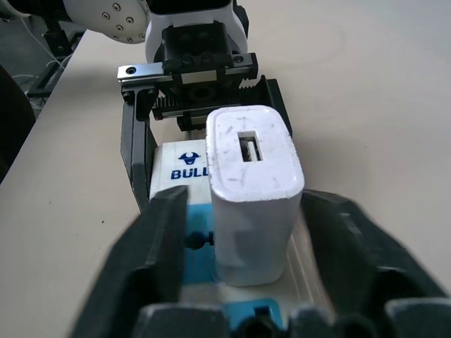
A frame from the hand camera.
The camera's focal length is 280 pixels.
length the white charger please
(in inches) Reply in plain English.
A ruler laid along the white charger would read about 2.6 inches.
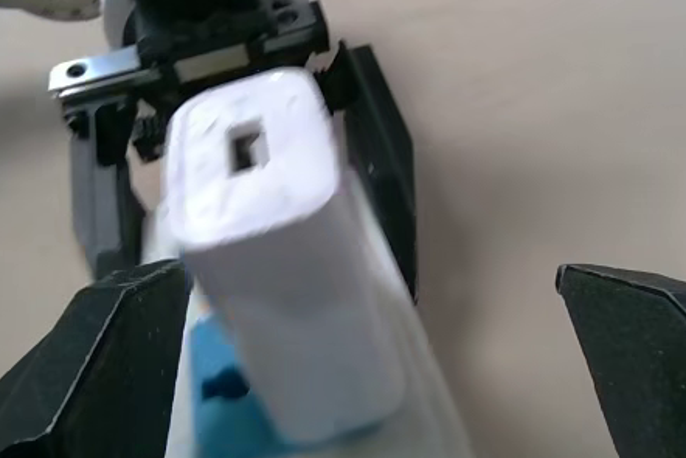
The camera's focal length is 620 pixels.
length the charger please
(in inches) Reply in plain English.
A ruler laid along the charger would read about 2.8 inches.
